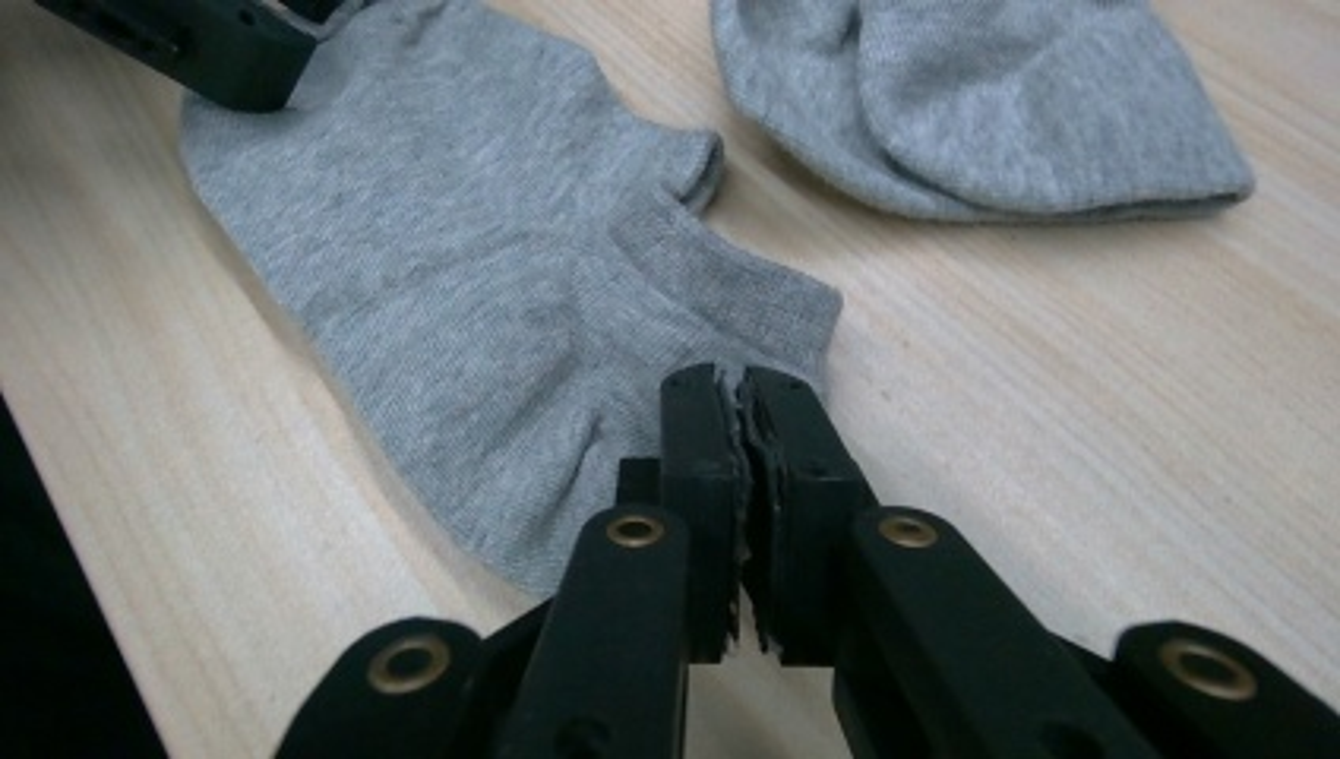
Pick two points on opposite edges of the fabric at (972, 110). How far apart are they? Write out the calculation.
Physical span ≈ 8.5 cm
Opposite edges: (741, 110), (1212, 110)
Span in the image = 1212 - 741 = 471 px
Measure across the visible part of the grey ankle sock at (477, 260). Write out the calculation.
Physical span ≈ 7.0 cm
Opposite edges: (334, 372), (653, 124)
Span in the image = √((653 - 334)² + (372 - 124)²) = 404 px
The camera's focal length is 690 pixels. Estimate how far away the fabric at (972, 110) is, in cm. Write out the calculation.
Depth = focal length × physical span / span in the image = 690 × 8.5 / 471 = 12.5 cm
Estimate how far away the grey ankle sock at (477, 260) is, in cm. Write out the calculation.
Depth = focal length × physical span / span in the image = 690 × 7.0 / 404 = 12.0 cm
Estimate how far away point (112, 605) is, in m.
0.113
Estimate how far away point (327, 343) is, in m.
0.109
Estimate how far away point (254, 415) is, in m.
0.125
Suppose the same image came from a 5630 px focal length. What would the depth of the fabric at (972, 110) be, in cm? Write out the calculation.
Depth = focal length × physical span / span in the image = 5630 × 8.5 / 471 = 101.6 cm
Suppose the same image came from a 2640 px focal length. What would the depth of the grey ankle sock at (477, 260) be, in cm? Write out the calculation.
Depth = focal length × physical span / span in the image = 2640 × 7.0 / 404 = 45.7 cm
